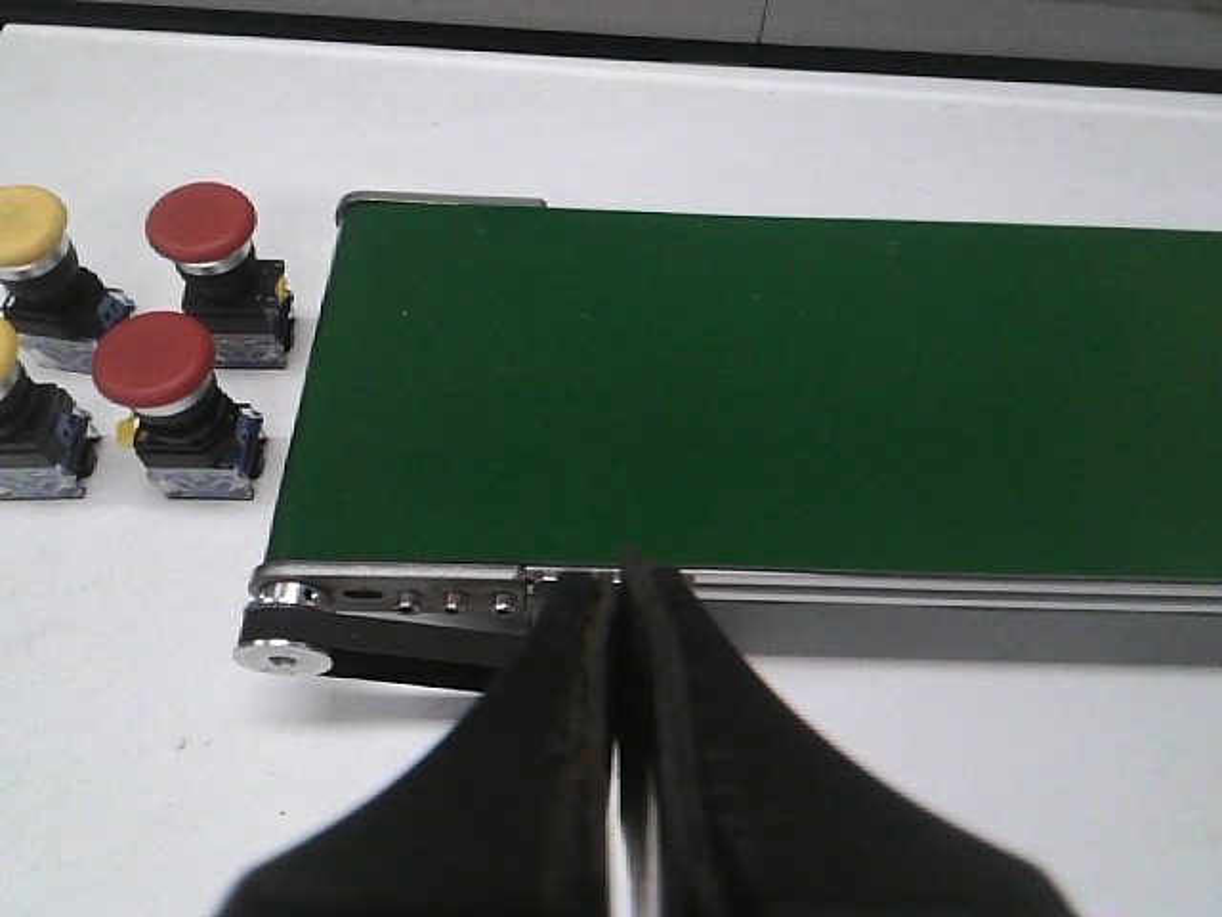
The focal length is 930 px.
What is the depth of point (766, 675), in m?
0.34
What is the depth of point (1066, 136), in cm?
50.7
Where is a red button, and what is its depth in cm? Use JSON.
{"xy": [201, 220], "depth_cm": 34.2}
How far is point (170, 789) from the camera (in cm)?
30.7
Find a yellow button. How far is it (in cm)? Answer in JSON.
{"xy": [31, 211], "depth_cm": 33.9}
